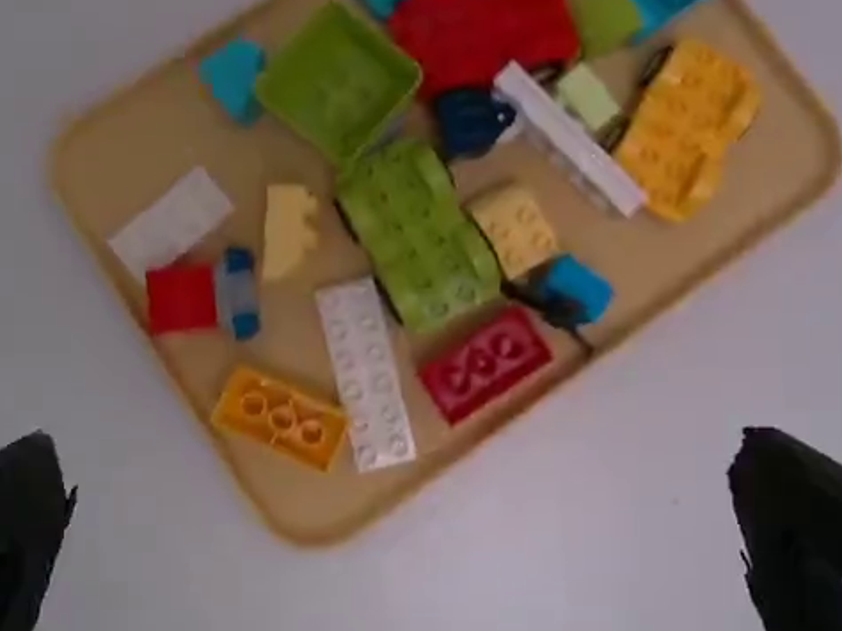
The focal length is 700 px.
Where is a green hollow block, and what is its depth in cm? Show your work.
Location: (340, 82)
Edges: (295, 132), (385, 33)
Size in pixels = √((385 - 295)² + (132 - 33)²) = 134 px
Actual size ≈ 6.6 cm
Distance from the camera = focal length · actual size / size in pixels = 700 · 6.6 / 134 = 34.5 cm
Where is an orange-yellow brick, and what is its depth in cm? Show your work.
Location: (279, 420)
Edges: (223, 391), (342, 442)
Size in pixels = √((342 - 223)² + (442 - 391)²) = 129 px
Actual size ≈ 6.5 cm
Distance from the camera = focal length · actual size / size in pixels = 700 · 6.5 / 129 = 35.3 cm
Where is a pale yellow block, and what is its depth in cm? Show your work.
Location: (514, 230)
Edges: (495, 191), (537, 263)
Size in pixels = √((537 - 495)² + (263 - 191)²) = 83 px
Actual size ≈ 4.4 cm
Distance from the camera = focal length · actual size / size in pixels = 700 · 4.4 / 83 = 37.1 cm
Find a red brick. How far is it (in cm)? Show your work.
Location: (484, 363)
Edges: (433, 399), (538, 329)
Size in pixels = √((538 - 433)² + (399 - 329)²) = 126 px
Actual size ≈ 6.4 cm
Distance from the camera = focal length · actual size / size in pixels = 700 · 6.4 / 126 = 35.6 cm
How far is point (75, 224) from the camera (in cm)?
37.2
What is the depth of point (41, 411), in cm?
36.6
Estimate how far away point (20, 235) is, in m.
0.38
